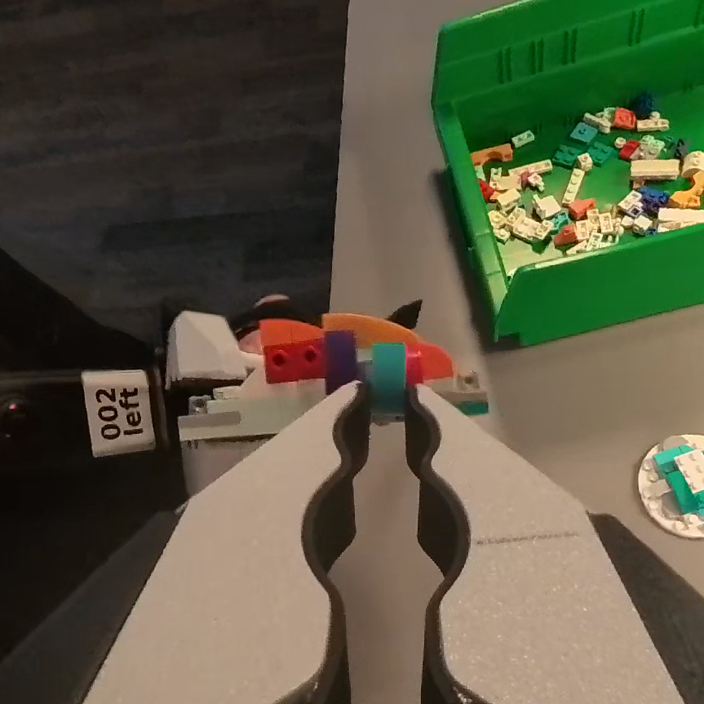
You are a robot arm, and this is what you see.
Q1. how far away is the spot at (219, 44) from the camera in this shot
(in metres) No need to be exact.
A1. Around 1.99 m.

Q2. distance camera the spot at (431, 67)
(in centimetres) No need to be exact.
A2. Around 62 cm.

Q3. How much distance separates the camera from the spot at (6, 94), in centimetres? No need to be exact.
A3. Around 213 cm.

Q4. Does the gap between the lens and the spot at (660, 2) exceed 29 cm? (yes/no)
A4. Yes.

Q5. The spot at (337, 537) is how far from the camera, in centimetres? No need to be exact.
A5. Around 10 cm.

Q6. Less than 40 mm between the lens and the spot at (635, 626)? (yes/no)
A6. No.

